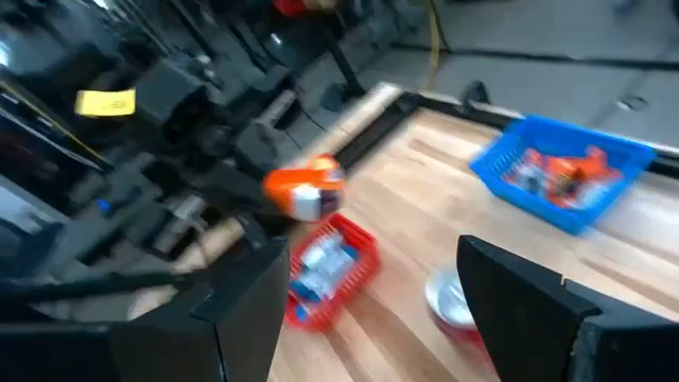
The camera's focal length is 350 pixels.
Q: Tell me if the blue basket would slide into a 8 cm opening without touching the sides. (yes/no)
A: no
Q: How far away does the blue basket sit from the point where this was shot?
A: 43.6 cm
